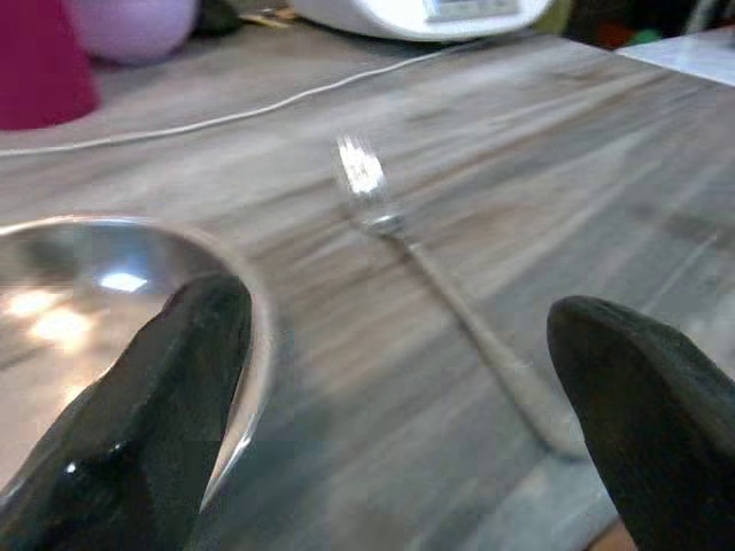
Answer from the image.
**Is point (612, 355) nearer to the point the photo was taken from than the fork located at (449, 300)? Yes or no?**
yes

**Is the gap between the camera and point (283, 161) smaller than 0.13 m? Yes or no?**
no

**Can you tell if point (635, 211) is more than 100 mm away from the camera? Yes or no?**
yes

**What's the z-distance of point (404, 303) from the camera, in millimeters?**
203 mm

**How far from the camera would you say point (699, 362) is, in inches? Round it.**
3 in

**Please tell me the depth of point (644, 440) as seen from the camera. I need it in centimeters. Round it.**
7 cm

